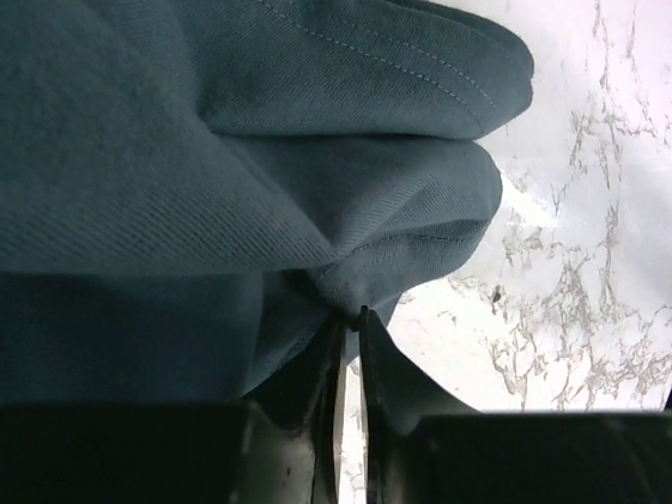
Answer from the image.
Give the depth of the spot at pixel 665,187 relative to the camera.
Answer: Approximately 27 cm
Say the depth of the spot at pixel 466,22.
Answer: Approximately 13 cm
I wonder if the spot at pixel 249,357 is further away from the camera than the spot at pixel 215,486. Write 1 for yes and 0 for no.
Answer: 1
Could you work out the distance between the spot at pixel 1,155 and the spot at pixel 665,187?
Answer: Approximately 32 cm
how far is the spot at pixel 215,486 from the spot at pixel 265,58 in real life
Answer: Approximately 10 cm
Report the depth value at the spot at pixel 22,321.
Answer: Approximately 10 cm
What depth would a depth sensor at the camera report for the spot at pixel 1,155?
Answer: Approximately 7 cm
